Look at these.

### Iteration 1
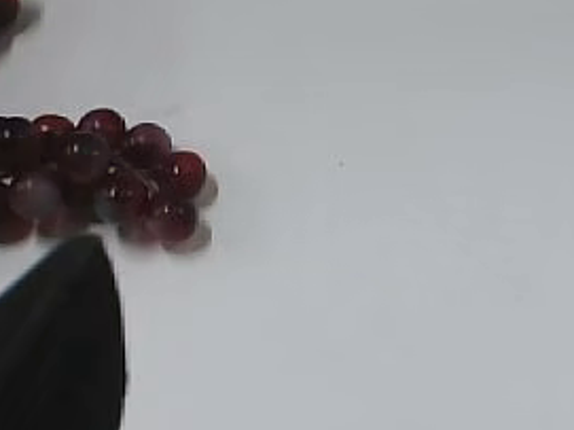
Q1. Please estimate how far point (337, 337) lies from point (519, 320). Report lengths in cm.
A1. The 3D distance between point (337, 337) and point (519, 320) comes to 6.1 centimeters.


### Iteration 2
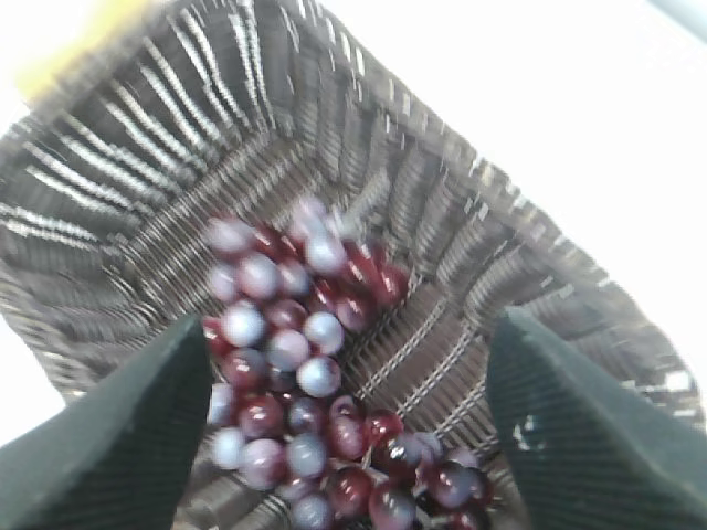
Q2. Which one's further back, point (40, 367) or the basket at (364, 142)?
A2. As for point (40, 367) and the basket at (364, 142), the farther away is the basket at (364, 142).

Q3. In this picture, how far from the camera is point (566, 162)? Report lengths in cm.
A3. The distance between the camera and point (566, 162) comes out to 31.3 centimeters.

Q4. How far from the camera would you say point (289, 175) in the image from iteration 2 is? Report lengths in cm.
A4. The picture puts point (289, 175) in the image from iteration 2 at a depth of 32.8 centimeters.


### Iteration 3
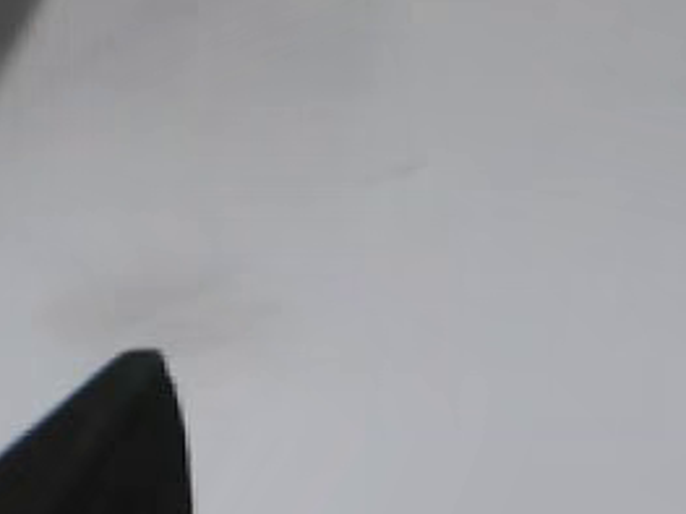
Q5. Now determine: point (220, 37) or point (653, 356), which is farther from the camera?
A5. Of the two, point (220, 37) and point (653, 356), the farther is point (220, 37).

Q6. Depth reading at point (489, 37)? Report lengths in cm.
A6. Point (489, 37) has a depth from the camera of 42.7 centimeters.

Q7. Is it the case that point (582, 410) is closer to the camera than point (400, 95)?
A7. yep

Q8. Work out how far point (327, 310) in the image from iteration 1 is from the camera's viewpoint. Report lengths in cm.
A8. Point (327, 310) in the image from iteration 1 has a depth from the camera of 35.7 centimeters.

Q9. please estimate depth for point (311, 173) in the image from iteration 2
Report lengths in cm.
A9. In camera coordinates, point (311, 173) in the image from iteration 2 has a depth of 32.6 centimeters.

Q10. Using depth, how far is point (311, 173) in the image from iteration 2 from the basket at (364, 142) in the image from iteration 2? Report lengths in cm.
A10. The vector from point (311, 173) in the image from iteration 2 to the basket at (364, 142) in the image from iteration 2 has a length of 6.4 centimeters.

